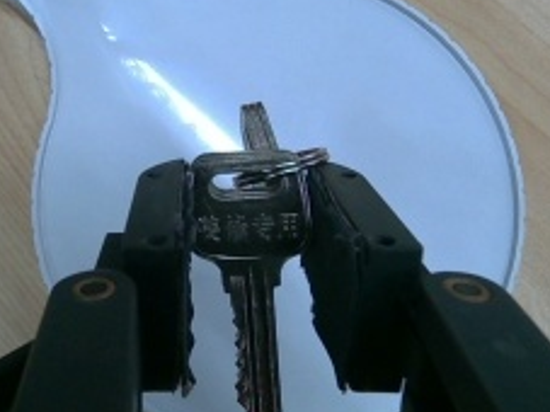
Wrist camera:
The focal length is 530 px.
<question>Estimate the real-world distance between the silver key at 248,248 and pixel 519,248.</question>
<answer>13.3 cm</answer>
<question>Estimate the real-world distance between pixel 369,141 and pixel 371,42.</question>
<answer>3.7 cm</answer>
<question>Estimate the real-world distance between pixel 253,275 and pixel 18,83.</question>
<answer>15.3 cm</answer>
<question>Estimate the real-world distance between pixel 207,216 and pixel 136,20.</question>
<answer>12.6 cm</answer>
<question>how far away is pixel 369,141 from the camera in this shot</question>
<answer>19.2 cm</answer>
